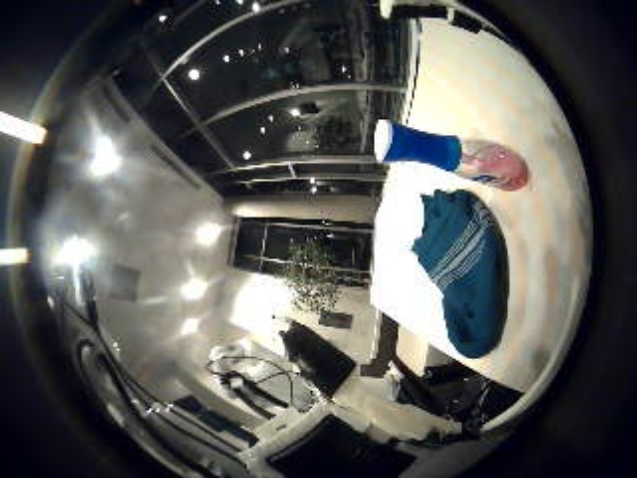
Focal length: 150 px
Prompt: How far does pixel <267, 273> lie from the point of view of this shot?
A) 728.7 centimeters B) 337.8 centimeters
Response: B) 337.8 centimeters

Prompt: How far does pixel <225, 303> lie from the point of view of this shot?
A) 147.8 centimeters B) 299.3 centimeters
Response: B) 299.3 centimeters

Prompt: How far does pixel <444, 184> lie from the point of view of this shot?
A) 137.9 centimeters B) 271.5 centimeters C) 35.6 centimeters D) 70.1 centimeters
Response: C) 35.6 centimeters

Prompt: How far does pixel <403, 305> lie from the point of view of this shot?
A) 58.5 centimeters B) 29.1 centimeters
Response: A) 58.5 centimeters

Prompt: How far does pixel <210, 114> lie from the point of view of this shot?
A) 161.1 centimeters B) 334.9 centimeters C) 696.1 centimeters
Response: A) 161.1 centimeters

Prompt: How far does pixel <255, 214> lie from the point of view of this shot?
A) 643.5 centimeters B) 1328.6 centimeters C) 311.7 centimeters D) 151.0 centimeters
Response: C) 311.7 centimeters

